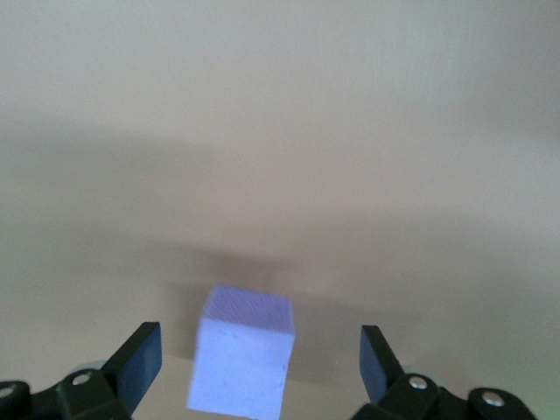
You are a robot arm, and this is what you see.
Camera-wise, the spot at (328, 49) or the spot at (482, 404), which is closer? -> The spot at (482, 404).
